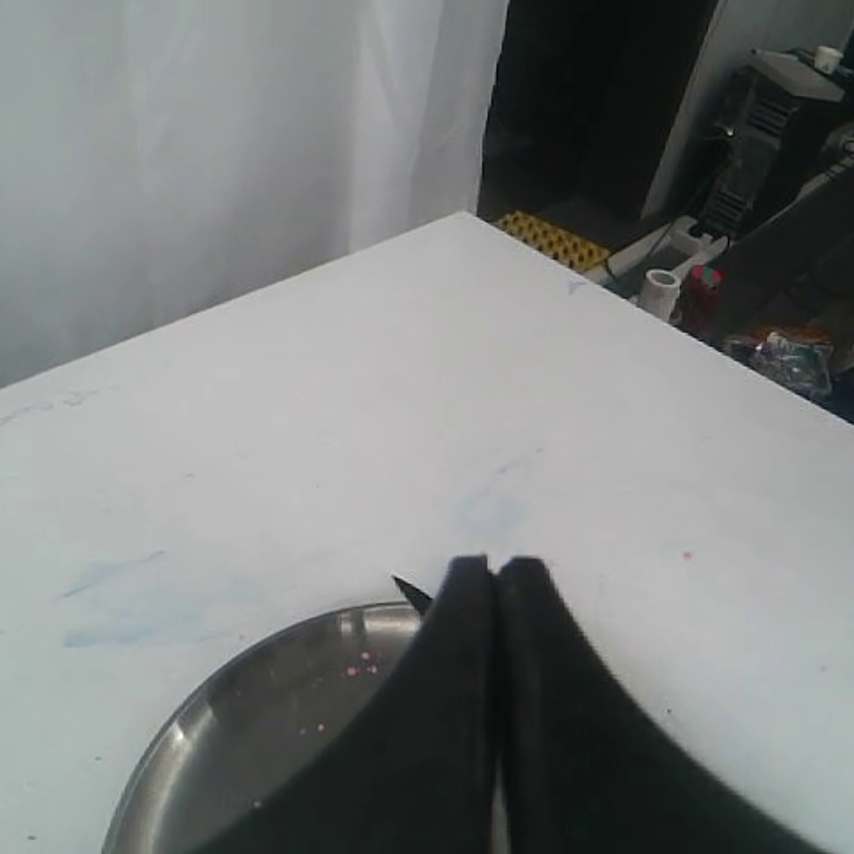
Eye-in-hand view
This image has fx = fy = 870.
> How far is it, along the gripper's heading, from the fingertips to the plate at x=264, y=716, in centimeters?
23.6
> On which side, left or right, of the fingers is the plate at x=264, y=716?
left
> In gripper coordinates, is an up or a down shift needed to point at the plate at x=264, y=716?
down
